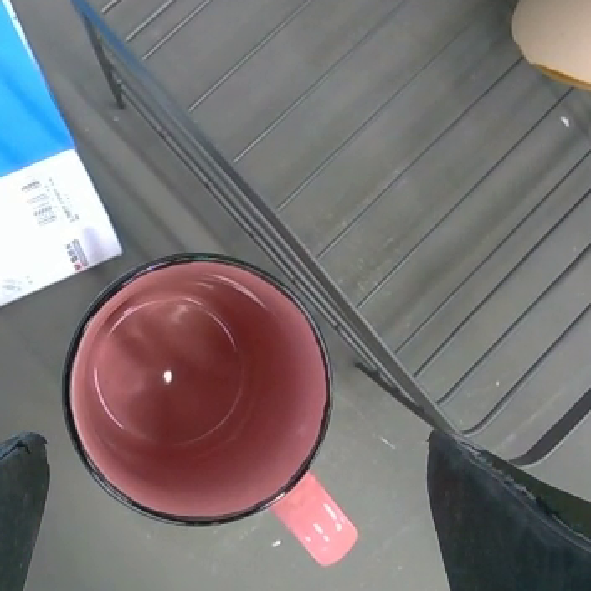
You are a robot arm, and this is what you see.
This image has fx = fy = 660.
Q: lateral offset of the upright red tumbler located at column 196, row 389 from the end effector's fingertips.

1.8 cm to the left

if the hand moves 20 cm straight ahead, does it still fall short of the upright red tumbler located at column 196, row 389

No

